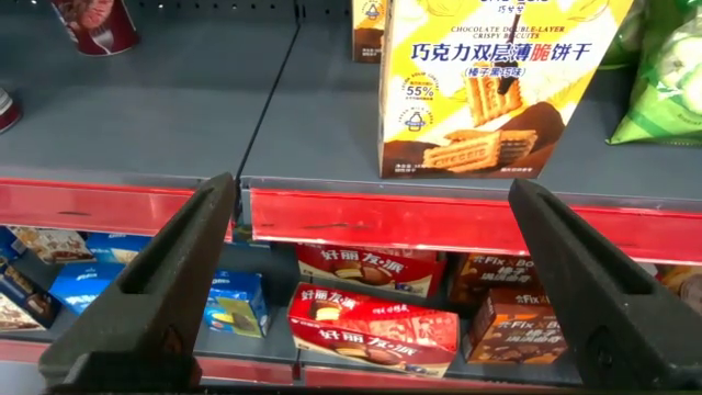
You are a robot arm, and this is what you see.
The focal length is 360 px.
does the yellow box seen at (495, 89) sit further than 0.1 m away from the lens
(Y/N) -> Y
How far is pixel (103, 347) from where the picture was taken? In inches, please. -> 2.5 in.
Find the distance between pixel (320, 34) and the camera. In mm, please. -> It's 424 mm away.
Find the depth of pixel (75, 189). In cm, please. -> I'd estimate 25.4 cm.
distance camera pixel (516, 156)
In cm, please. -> It's roughly 24.6 cm from the lens.
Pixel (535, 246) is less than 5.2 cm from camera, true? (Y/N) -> N
